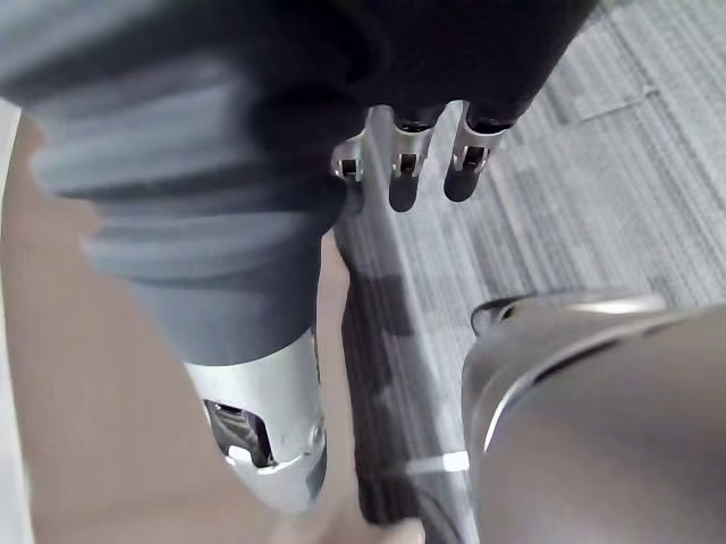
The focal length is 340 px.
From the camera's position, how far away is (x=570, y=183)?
2.075ft

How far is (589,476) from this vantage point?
9.2 cm

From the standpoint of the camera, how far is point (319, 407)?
3.53 inches

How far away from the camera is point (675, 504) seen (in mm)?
67

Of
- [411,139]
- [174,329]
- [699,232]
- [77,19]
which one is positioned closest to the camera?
[77,19]

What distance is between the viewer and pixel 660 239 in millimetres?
574

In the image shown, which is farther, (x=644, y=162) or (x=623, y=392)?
(x=644, y=162)

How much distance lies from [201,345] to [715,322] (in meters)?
0.112

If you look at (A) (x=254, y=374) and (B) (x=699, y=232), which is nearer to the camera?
(A) (x=254, y=374)

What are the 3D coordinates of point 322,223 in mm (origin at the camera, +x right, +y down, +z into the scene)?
(-6, -11, 62)

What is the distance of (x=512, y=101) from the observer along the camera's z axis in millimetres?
86

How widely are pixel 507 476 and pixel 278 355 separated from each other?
70 millimetres

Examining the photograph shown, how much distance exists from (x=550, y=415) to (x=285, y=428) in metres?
0.067

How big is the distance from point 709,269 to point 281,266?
75.8 centimetres

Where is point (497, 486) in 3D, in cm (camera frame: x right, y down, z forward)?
(4.0, 5.6, 9.5)

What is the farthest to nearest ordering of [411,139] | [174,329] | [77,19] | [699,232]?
[699,232] → [411,139] → [174,329] → [77,19]

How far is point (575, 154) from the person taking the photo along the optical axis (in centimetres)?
64.2

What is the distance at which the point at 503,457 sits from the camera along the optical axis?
9.8 centimetres

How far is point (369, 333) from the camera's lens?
681 mm

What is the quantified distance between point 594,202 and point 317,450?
71.3 cm

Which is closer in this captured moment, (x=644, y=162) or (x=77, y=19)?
(x=77, y=19)

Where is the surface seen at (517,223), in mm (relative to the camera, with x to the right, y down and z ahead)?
(308, -115, 641)

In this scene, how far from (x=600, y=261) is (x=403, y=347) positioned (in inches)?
14.79
